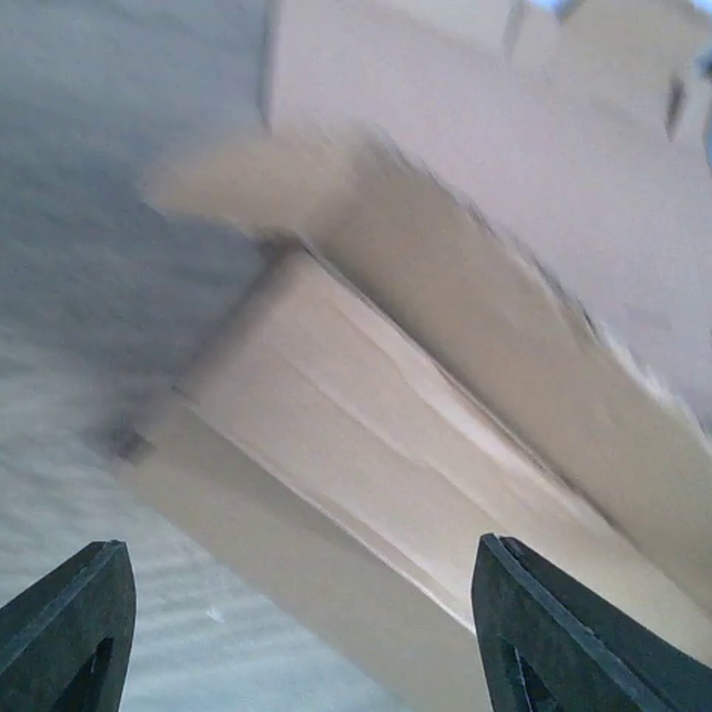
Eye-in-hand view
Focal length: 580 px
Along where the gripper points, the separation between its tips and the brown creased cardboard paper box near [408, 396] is 8.2 cm.
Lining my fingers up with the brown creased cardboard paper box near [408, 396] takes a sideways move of 3.1 cm to the right.
